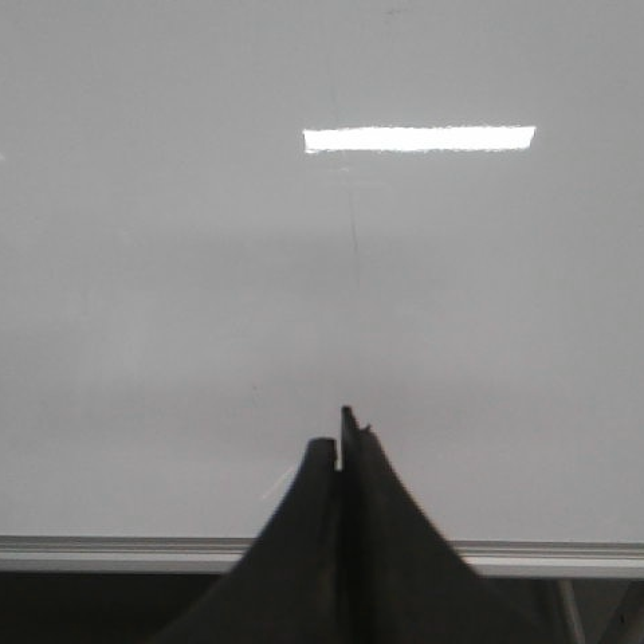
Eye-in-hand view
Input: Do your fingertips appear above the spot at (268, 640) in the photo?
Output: Yes.
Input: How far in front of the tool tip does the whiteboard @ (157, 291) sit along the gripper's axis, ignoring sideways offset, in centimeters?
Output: About 20.3 cm, forward only.
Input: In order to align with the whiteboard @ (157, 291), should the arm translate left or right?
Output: Looks like left.
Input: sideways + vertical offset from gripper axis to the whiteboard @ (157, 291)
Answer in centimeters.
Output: Move the gripper 8.7 cm left and 3.3 cm down.
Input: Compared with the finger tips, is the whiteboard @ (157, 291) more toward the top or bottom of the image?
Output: The whiteboard @ (157, 291) is closer to the top edge than the finger tips.
